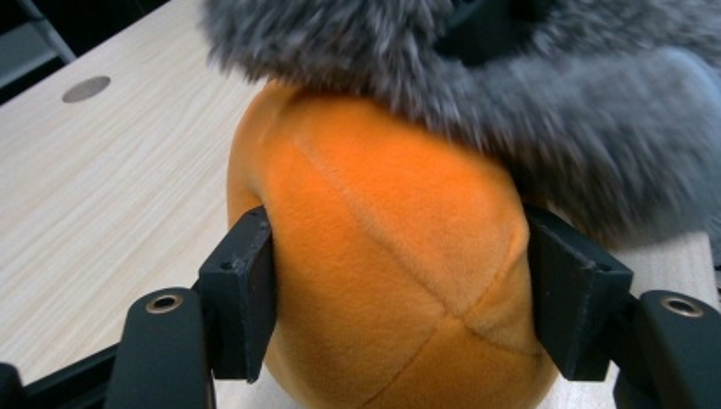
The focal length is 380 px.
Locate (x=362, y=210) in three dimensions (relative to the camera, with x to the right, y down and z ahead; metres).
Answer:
(0.000, 0.001, 0.068)

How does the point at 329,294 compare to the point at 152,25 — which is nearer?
the point at 329,294

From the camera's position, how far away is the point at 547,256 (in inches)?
2.92

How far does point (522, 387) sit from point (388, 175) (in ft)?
0.169

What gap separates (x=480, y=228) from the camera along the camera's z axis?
0.068 m

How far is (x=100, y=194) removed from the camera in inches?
10.75

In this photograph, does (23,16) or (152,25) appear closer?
(152,25)

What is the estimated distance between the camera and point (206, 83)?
1.168ft

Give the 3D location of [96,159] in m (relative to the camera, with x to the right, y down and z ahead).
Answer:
(-0.212, -0.036, 0.303)

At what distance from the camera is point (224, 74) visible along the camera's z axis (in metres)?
0.362

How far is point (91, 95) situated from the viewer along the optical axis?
0.381m

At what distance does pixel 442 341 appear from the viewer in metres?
0.069

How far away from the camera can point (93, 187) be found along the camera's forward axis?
280 millimetres

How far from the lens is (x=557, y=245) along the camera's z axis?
7.1 cm

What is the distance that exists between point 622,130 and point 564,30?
0.074ft

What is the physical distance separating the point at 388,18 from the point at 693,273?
7.21 inches

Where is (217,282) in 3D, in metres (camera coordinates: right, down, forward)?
(-0.024, 0.013, 0.064)

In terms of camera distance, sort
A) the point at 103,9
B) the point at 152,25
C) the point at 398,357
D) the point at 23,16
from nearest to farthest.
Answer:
1. the point at 398,357
2. the point at 152,25
3. the point at 23,16
4. the point at 103,9

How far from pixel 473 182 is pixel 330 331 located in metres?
0.039

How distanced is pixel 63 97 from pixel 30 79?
5.687ft

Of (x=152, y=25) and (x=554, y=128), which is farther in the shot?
(x=152, y=25)

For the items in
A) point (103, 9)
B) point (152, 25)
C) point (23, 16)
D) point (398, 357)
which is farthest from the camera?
point (103, 9)

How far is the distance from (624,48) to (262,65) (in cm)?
7.5
